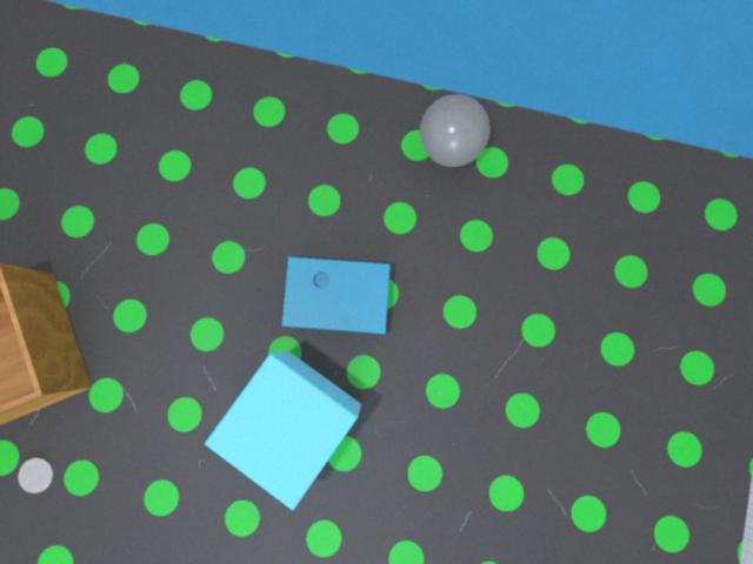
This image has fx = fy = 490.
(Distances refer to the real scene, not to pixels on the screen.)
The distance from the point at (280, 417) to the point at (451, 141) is 180 mm.
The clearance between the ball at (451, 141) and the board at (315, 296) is 70 mm.
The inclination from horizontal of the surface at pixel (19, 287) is 90 degrees.
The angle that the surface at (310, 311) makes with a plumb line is 90 degrees.
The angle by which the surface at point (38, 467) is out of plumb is 90 degrees.
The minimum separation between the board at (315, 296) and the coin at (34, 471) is 164 mm.
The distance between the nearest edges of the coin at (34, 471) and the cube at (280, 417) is 112 mm.
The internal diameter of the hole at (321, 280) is 10 mm.
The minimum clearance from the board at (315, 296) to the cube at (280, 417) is 15 mm.
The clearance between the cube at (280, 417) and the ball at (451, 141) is 149 mm.
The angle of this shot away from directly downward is 7 degrees.
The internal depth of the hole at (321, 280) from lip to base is 4 mm.
